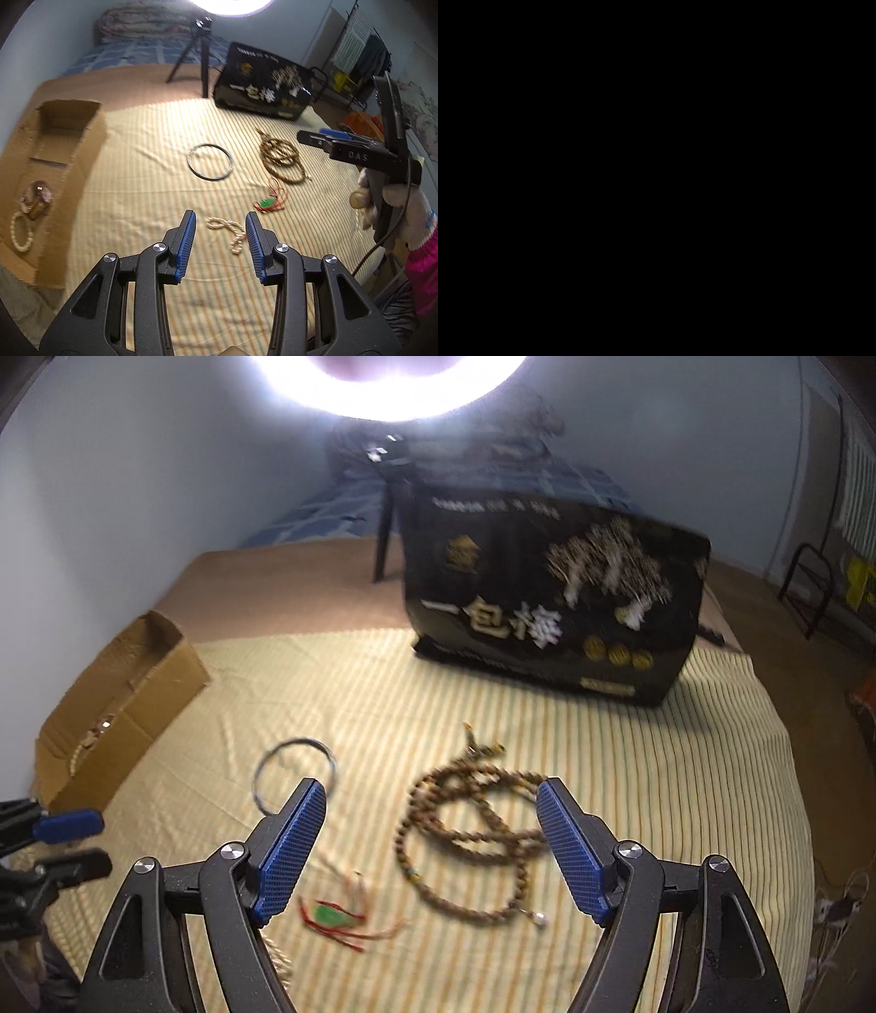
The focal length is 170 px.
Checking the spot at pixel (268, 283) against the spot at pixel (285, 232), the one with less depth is the spot at pixel (268, 283).
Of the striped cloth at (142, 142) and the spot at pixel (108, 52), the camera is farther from the spot at pixel (108, 52).
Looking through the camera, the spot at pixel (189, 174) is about 0.234 metres away.
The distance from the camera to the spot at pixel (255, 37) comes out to 1.297 metres.
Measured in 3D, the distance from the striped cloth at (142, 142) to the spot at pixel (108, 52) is 0.764 metres.
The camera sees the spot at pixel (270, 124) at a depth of 0.369 metres.
